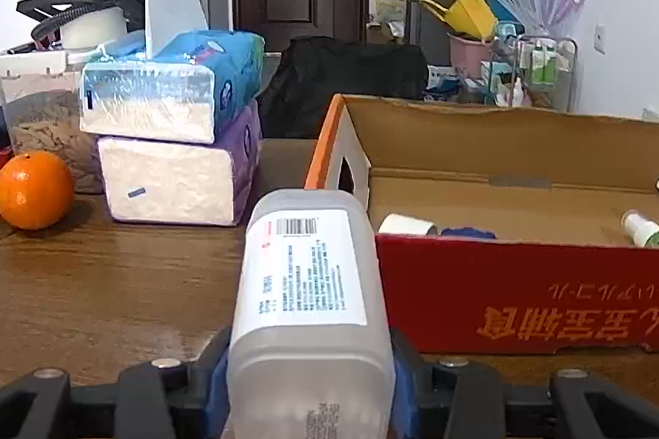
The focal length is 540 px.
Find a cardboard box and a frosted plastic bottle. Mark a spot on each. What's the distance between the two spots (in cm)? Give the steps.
Cardboard box: at (551, 182), depth ~ 45.4 cm
Frosted plastic bottle: at (308, 368), depth ~ 11.3 cm
Difference across the image ~ 22.2 cm
Depth difference = 45.4 - 11.3 = 34.1 cm
Total distance = sqrt(difference across the image**2 + depth difference**2) = sqrt(22.2**2 + 34.1**2) = 40.7 cm
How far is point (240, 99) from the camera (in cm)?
40.7
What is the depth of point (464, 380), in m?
0.10
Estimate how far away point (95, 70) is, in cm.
34.7
